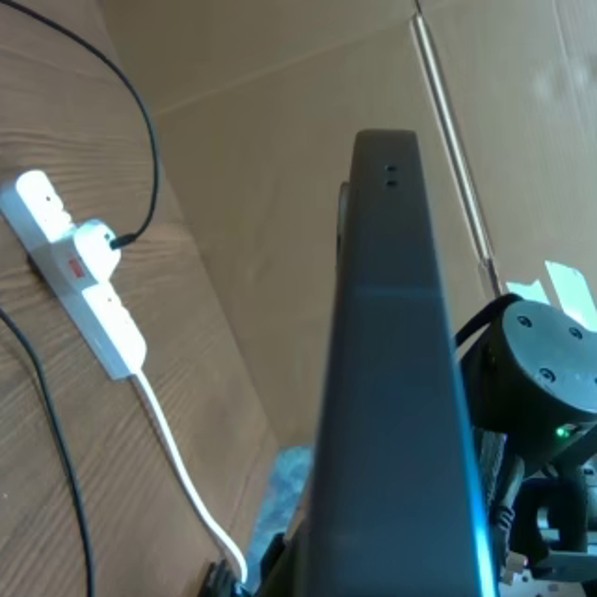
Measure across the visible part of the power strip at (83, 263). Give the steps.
Actual size ≈ 19.9 cm
Opposite edges: (24, 175), (145, 354)
Apparent size = √((145 - 24)² + (354 - 175)²) = 216 px
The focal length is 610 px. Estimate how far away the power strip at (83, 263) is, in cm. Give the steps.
Depth = focal length × actual size / apparent size = 610 × 19.9 / 216 = 56.2 cm
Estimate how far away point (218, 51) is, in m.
0.903
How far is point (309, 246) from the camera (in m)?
0.984
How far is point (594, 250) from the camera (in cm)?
97.1
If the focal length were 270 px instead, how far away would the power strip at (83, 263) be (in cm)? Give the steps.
Depth = focal length × actual size / apparent size = 270 × 19.9 / 216 = 24.9 cm
